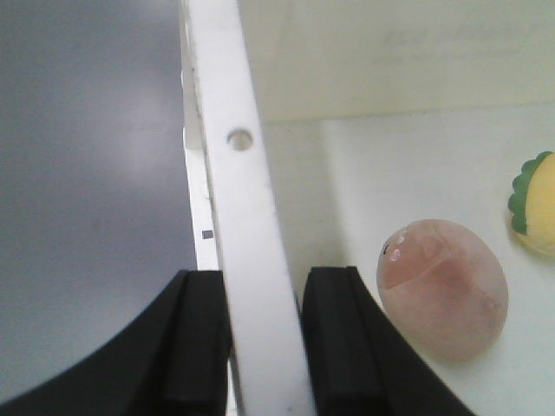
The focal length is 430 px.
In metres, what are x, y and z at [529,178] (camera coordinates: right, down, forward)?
(0.189, -0.008, 0.311)

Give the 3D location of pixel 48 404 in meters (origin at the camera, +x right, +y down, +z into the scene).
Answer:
(-0.032, 0.031, 0.063)

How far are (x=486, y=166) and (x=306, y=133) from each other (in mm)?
156

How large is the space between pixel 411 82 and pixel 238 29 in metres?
0.261

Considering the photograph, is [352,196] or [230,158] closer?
[230,158]

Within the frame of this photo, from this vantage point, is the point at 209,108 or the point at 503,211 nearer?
the point at 209,108

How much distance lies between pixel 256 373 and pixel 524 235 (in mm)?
313

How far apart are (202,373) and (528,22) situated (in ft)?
1.000

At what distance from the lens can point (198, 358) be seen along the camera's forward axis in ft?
0.261

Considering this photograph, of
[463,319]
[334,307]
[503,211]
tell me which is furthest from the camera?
[503,211]

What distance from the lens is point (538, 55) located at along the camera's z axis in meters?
0.317

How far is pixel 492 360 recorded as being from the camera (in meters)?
0.305

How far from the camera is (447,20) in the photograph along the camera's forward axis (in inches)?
10.68

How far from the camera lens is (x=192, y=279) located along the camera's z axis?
0.102 metres

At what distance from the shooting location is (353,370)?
74 millimetres

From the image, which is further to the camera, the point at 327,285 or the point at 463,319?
the point at 463,319

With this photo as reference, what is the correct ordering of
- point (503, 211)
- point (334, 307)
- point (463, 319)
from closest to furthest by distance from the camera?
point (334, 307), point (463, 319), point (503, 211)

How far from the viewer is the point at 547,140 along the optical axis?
382 mm

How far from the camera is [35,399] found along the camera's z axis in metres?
0.064

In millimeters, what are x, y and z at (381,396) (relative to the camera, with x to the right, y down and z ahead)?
(18, 33, 69)

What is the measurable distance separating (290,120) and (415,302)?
17.8 cm

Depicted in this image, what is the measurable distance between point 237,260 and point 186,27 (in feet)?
0.195

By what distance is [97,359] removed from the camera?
0.243 ft
